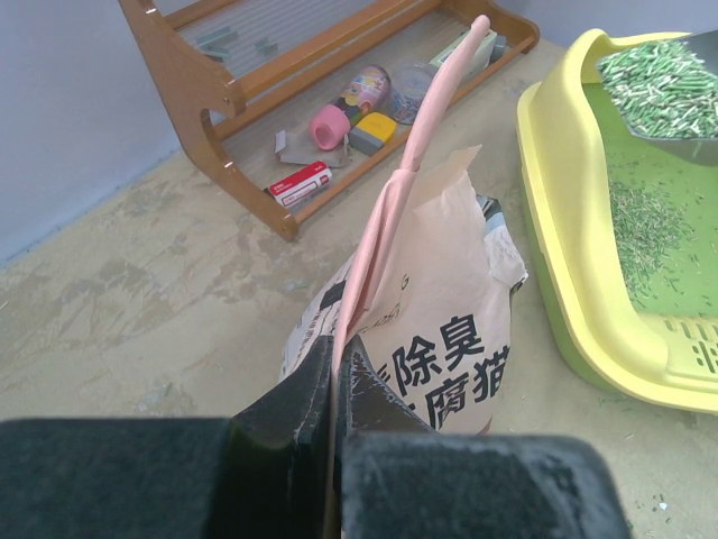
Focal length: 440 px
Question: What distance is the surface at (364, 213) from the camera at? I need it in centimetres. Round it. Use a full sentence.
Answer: From the viewpoint of this photo, the surface at (364, 213) is 49 centimeters away.

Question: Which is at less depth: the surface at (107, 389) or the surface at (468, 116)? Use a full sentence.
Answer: Looking at the surface at (107, 389) and the surface at (468, 116), what sits nearer the lens is the surface at (107, 389).

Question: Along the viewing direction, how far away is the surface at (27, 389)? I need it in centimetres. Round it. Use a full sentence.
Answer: The camera is separated from the surface at (27, 389) by 38 centimeters.

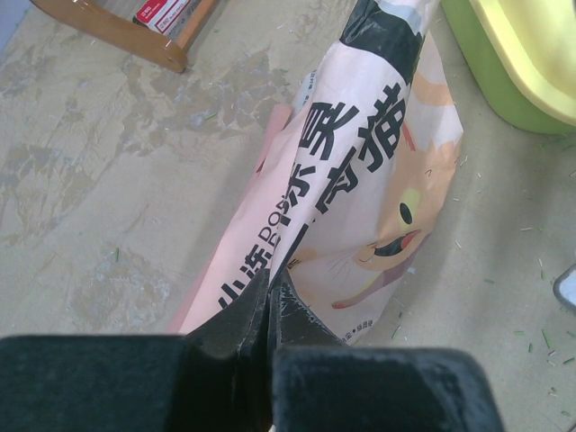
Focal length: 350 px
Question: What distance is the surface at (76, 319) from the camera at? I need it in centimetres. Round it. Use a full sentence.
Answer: From the viewpoint of this photo, the surface at (76, 319) is 30 centimeters away.

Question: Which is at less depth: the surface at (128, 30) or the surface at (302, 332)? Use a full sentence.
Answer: Looking at the surface at (128, 30) and the surface at (302, 332), what sits nearer the lens is the surface at (302, 332).

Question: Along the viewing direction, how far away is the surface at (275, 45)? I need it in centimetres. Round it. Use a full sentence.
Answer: The camera is separated from the surface at (275, 45) by 34 centimeters.

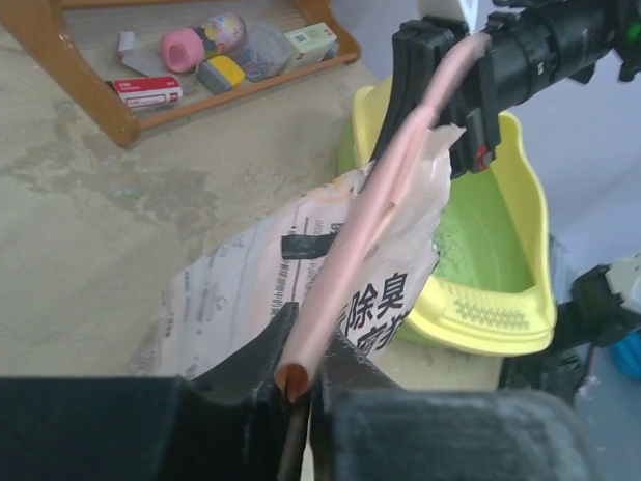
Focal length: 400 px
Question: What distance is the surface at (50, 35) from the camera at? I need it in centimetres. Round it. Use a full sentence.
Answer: From the viewpoint of this photo, the surface at (50, 35) is 36 centimeters away.

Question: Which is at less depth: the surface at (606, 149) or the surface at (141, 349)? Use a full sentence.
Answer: Looking at the surface at (606, 149) and the surface at (141, 349), what sits nearer the lens is the surface at (141, 349).

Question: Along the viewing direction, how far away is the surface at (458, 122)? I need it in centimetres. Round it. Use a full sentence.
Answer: The camera is separated from the surface at (458, 122) by 27 centimeters.

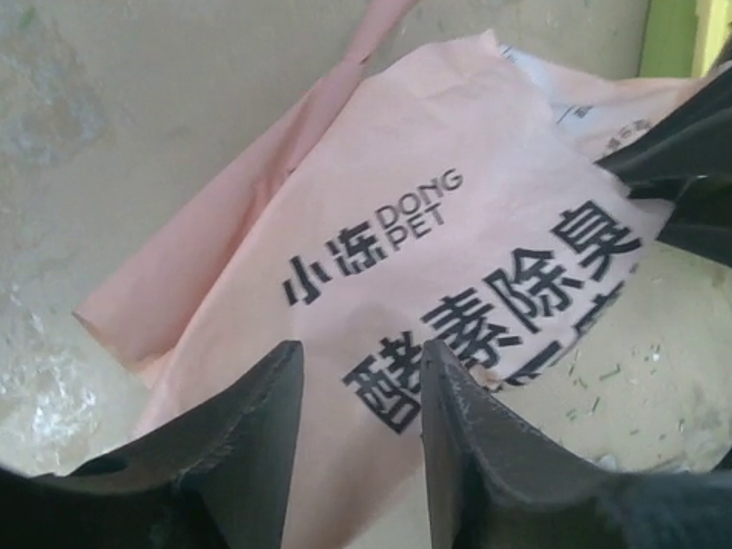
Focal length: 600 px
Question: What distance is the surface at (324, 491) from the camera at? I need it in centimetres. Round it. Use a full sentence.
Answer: From the viewpoint of this photo, the surface at (324, 491) is 15 centimeters away.

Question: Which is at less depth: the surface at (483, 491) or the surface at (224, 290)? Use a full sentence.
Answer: Looking at the surface at (483, 491) and the surface at (224, 290), what sits nearer the lens is the surface at (483, 491).

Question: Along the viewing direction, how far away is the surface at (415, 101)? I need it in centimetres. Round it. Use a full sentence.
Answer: The camera is separated from the surface at (415, 101) by 19 centimeters.

